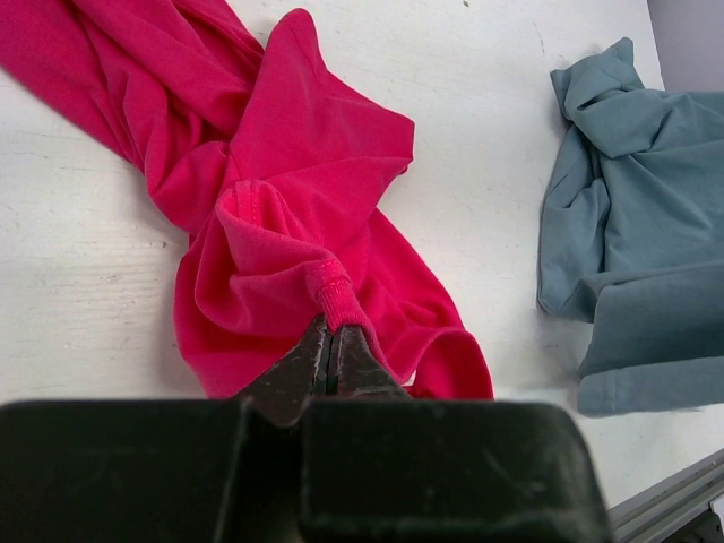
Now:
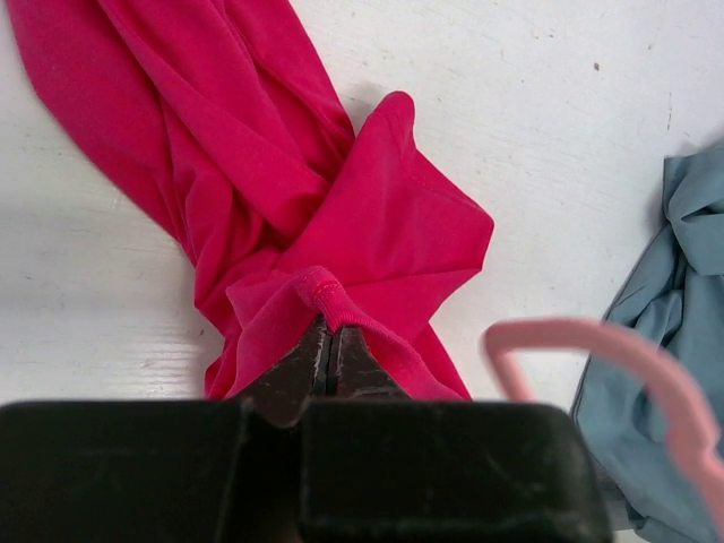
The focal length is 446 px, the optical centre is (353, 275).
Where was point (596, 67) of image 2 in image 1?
[466, 4]
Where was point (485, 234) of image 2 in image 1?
[409, 132]
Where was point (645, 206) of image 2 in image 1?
[546, 115]
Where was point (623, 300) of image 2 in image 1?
[553, 189]
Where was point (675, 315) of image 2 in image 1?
[603, 197]
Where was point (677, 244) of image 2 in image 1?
[583, 138]
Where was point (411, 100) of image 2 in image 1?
[310, 17]
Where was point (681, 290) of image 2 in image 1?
[601, 177]
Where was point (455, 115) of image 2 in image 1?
[355, 44]
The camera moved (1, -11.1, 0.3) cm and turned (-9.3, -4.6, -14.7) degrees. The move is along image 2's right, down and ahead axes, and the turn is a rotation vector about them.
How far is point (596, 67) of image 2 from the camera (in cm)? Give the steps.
In image 1: (466, 4)
Lens distortion: small
With the camera's turn undone = (466, 4) rotated by (9.3, 4.6, 14.7) degrees = (607, -67)
Shift in y = -67 - 67 = -134 px
Pixels from centre = -67 - 275 = -342 px
Depth = (focal length · move down - pixels from centre · move ahead) / shift = (446 · (-11.1) - (-342) · 0.3) / (-134) = (-4950.6 - (-102.6)) / (-134) = -4848 / (-134) = 36.2 cm
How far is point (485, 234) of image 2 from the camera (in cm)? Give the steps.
In image 1: (409, 132)
Lens distortion: small
With the camera's turn undone = (409, 132) rotated by (9.3, 4.6, 14.7) degrees = (498, 70)
Shift in y = 70 - 234 = -164 px
Pixels from centre = 70 - 275 = -205 px
Depth = (focal length · move down - pixels from centre · move ahead) / shift = (446 · (-11.1) - (-205) · 0.3) / (-164) = (-4950.6 - (-61.5)) / (-164) = -4889.1 / (-164) = 29.8 cm
